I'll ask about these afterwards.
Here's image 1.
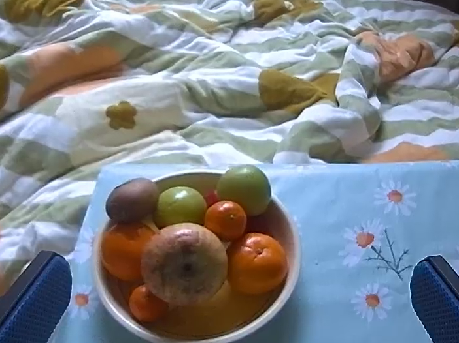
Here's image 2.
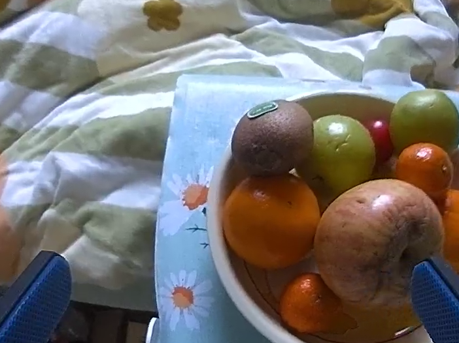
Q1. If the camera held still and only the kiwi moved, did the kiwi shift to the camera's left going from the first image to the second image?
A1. no

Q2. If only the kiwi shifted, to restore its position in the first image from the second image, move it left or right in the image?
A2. left

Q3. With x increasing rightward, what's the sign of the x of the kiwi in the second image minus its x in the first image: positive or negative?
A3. positive

